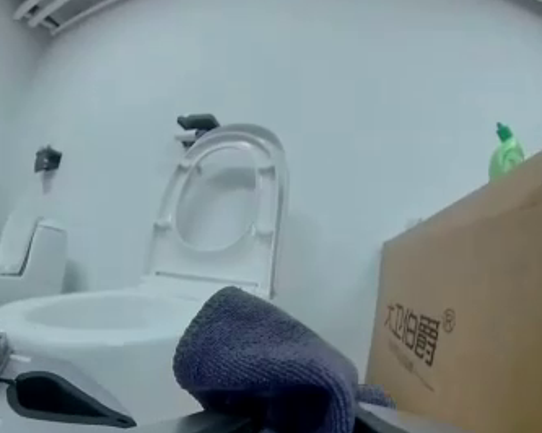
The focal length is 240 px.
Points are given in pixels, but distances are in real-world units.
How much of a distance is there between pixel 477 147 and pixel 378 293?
2.468 ft

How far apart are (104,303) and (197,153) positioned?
0.48m

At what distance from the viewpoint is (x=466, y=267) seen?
0.24 m

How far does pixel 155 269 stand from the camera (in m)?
0.65

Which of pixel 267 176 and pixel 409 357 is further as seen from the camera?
pixel 267 176

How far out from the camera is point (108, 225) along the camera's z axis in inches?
43.69

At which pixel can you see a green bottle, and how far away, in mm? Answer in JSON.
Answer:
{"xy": [505, 152], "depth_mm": 360}

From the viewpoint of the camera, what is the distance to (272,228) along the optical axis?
618 millimetres

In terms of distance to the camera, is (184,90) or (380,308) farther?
(184,90)

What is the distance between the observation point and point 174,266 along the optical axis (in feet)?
2.10

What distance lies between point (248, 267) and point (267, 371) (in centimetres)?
54.1

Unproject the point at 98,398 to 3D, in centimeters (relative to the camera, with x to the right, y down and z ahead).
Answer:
(-13.2, 12.0, 13.0)

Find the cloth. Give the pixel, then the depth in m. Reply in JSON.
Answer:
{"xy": [275, 409], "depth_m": 0.072}

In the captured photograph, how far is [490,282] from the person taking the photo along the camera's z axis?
7.54 inches

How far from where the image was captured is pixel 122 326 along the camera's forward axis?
1.543 ft

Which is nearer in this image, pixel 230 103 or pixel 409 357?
pixel 409 357

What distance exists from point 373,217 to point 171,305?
2.334 ft

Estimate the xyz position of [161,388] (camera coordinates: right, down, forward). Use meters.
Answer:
(-0.126, 0.176, 0.216)

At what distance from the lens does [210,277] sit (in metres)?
0.61
